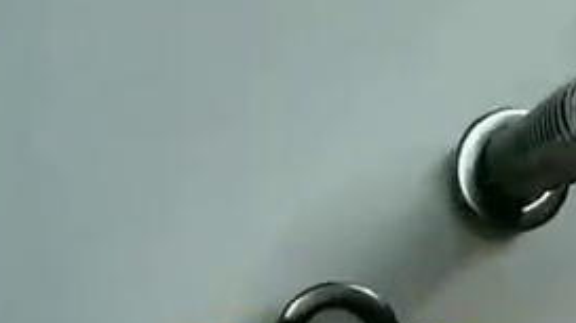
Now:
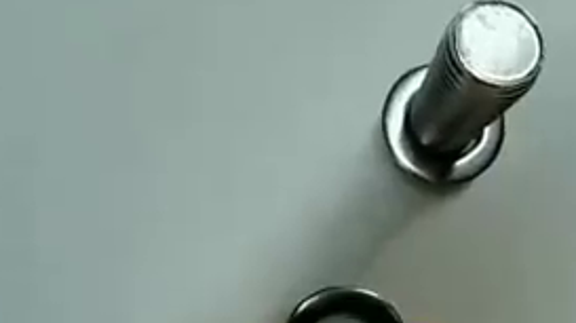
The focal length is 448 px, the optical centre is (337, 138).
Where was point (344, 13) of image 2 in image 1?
[422, 42]
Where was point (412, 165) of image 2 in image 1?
[477, 207]
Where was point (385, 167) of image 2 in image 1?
[447, 205]
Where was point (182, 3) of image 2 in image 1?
[253, 8]
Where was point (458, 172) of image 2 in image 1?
[525, 218]
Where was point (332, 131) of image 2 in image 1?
[401, 163]
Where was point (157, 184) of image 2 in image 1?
[212, 196]
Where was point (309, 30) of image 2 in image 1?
[385, 55]
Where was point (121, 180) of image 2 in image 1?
[172, 187]
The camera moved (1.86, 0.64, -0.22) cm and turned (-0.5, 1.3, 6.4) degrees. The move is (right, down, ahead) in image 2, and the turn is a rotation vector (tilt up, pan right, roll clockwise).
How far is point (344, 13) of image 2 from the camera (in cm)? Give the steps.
In image 1: (422, 42)
Lens distortion: small
Without the rotation = (422, 42) rotated by (0.5, -1.3, -6.4) degrees = (400, 30)
Parallax in x = 400 - 344 = 56 px
Pixels from centre = 400 - 337 = 63 px
Depth = (focal length * move right - pixels from centre * move ahead) / parallax = (448 * 1.86 - 63 * (-0.22)) / 56 = (833.28 - (-13.86)) / 56 = 847.14 / 56 = 15.1 cm
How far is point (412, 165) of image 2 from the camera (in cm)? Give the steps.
In image 1: (477, 207)
Lens distortion: too large to triangulate
Depth by eye ≈ 12.7 cm
